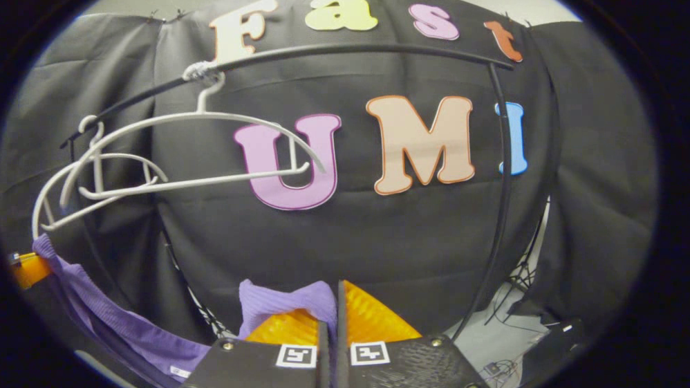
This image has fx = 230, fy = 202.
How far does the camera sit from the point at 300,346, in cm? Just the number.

6.6

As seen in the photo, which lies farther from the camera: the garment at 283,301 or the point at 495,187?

point at 495,187

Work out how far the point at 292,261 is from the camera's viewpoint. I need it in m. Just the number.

0.659

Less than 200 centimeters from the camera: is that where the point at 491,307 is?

Yep

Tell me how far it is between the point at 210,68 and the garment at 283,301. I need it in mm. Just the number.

305

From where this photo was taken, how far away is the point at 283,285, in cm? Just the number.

67.0

